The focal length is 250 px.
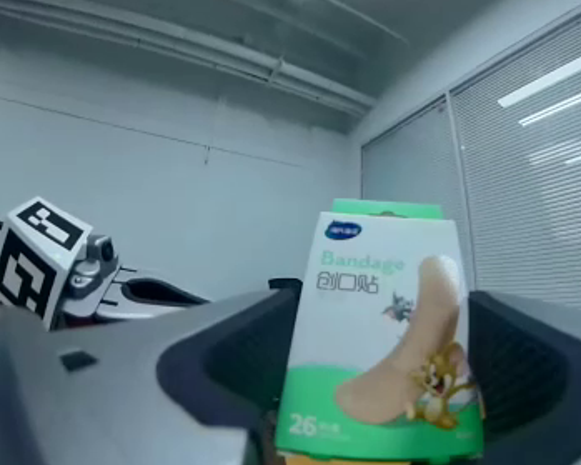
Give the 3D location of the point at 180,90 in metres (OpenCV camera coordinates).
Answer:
(-1.038, -1.161, 2.033)

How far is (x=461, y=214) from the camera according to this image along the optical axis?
119.3cm

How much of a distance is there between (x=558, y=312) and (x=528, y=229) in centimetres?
125.1

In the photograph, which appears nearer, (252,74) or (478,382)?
(478,382)

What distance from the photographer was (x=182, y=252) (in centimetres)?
200.8

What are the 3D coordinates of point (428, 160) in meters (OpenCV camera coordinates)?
(0.893, -0.450, 1.427)

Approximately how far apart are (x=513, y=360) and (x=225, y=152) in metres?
2.268

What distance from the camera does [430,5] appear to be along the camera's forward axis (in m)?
1.273

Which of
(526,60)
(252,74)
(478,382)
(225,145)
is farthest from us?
(225,145)

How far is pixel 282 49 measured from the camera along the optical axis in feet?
6.712

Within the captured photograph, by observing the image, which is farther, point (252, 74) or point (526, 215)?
point (252, 74)

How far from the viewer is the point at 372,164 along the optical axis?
2036 millimetres

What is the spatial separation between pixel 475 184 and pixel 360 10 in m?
1.938

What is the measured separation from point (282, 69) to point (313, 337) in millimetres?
2046

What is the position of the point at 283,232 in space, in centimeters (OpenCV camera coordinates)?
(-5.7, 0.1, 220.3)

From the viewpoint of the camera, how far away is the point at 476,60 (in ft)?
3.206

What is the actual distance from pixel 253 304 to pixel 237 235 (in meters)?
2.059

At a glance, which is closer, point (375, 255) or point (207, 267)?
point (375, 255)

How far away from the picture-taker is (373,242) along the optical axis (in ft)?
0.345

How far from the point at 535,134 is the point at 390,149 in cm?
114.2

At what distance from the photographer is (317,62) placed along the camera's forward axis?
84.76 inches

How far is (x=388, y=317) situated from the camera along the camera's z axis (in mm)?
92

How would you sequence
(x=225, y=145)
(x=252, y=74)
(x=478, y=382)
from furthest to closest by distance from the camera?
1. (x=225, y=145)
2. (x=252, y=74)
3. (x=478, y=382)
